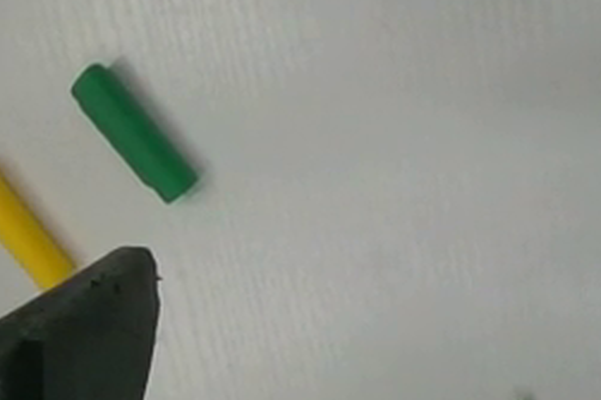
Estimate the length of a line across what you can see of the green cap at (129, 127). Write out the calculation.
Actual size: about 4.2 cm
Endpoints: (82, 72), (184, 192)
Apparent size = sqrt((184 - 82)^2 + (192 - 72)^2) = 157 px
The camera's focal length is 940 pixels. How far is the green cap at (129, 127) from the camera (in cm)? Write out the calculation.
Depth = focal length * actual size / apparent size = 940 * 4.2 / 157 = 25.1 cm
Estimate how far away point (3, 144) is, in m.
0.272
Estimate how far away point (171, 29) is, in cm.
25.1
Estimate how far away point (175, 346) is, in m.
0.278
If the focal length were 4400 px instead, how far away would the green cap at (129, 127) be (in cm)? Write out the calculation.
Depth = focal length * actual size / apparent size = 4400 * 4.2 / 157 = 117.7 cm
